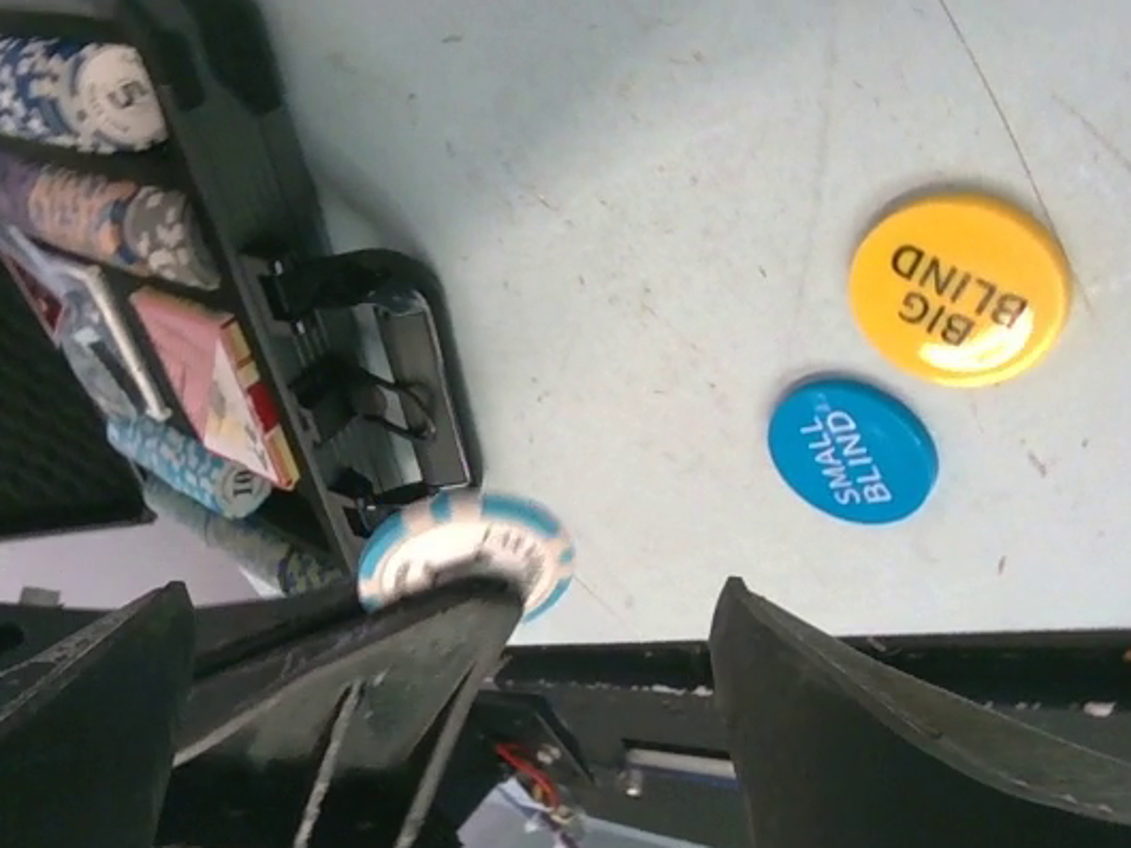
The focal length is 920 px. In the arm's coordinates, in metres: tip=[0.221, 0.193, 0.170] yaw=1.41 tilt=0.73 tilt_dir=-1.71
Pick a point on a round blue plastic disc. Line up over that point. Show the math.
Round blue plastic disc: at (850, 445)
Where the gripper would land: (887, 195)
Offset right in the picture ≈ 0.020 m (measured in the arm's xy plane; from this camera angle, the point appears left of the landing spot)
Offset up in the picture ≈ -0.073 m
Picture right, in the arm's axes = (cos(yaw), sin(yaw)) = (cos(1.41), sin(1.41)) = (0.160, 0.987)
Picture up, in the arm's axes = (-sin(yaw), cos(yaw)) = (-0.987, 0.160)
Move = offset right × picture right + offset up × picture up = 0.020 × (0.160, 0.987) + (-0.073) × (-0.987, 0.160) = (0.075, 0.008) m
Goal = tip + move = (0.221, 0.193) + (0.075, 0.008) = (0.296, 0.201) m
Distance to move = √(0.075² + 0.008²) = 0.075 m
Lined up before the move (within 0.02 m)? 0.075 ≥ 0.02, so no
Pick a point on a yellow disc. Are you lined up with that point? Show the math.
Yellow disc: at (959, 274)
Where the gripper would land: (887, 195)
Offset right in the picture ≈ 0.024 m
Offset up in the picture ≈ -0.008 m
Picture right, in the arm's axes = (cos(yaw), sin(yaw)) = (cos(1.41), sin(1.41)) = (0.160, 0.987)
Picture up, in the arm's axes = (-sin(yaw), cos(yaw)) = (-0.987, 0.160)
Move = offset right × picture right + offset up × picture up = 0.024 × (0.160, 0.987) + (-0.008) × (-0.987, 0.160) = (0.012, 0.022) m
Goal = tip + move = (0.221, 0.193) + (0.012, 0.022) = (0.233, 0.215) m
Distance to move = √(0.012² + 0.022²) = 0.025 m
Lined up (within 0.02 m)? 0.025 ≥ 0.02, so no
